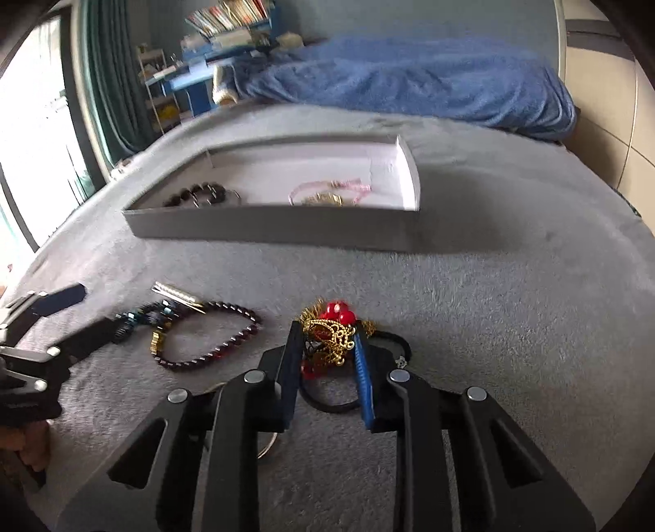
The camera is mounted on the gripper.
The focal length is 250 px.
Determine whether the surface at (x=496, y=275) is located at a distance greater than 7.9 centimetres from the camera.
Yes
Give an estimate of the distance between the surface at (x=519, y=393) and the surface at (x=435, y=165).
~30.1 centimetres
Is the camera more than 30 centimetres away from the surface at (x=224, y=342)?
No
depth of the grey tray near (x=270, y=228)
~18.4 centimetres
